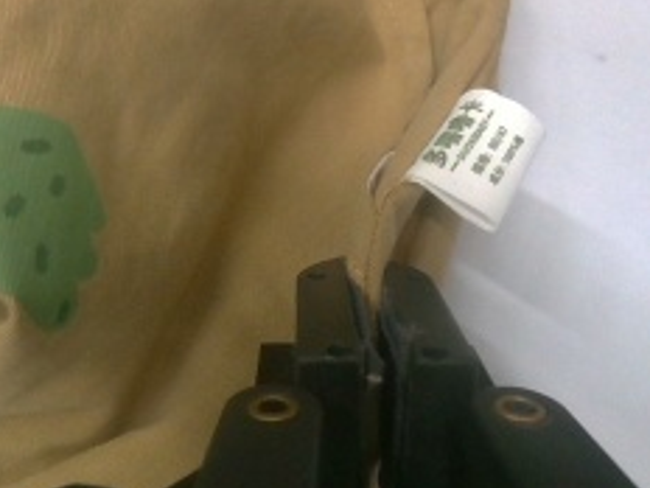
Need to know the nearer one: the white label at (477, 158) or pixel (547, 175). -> the white label at (477, 158)
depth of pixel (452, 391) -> 2.9 inches
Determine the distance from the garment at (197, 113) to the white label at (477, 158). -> 1.6 inches
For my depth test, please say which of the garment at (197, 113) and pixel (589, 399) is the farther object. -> pixel (589, 399)
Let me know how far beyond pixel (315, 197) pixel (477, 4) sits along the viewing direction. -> 0.9 inches
